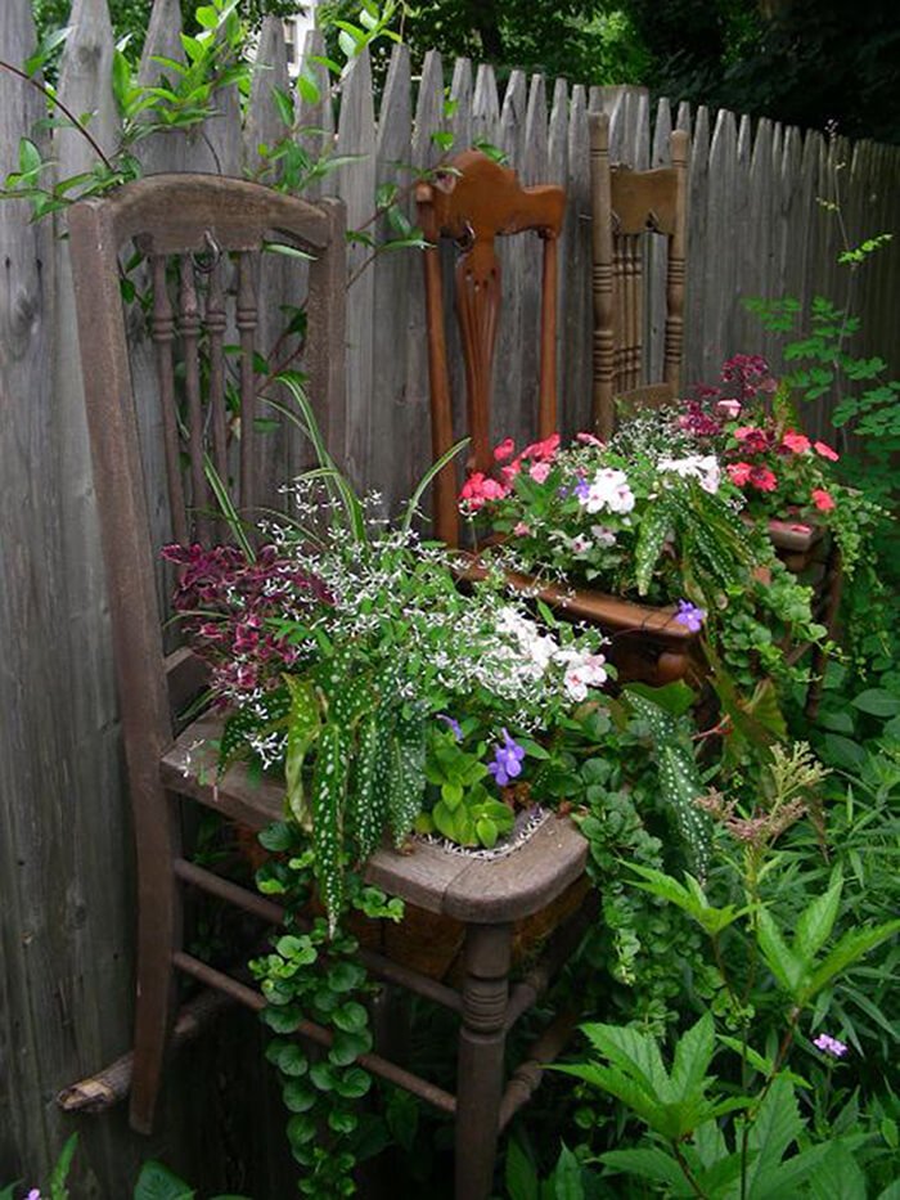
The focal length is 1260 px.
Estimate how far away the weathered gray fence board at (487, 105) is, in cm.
266.0
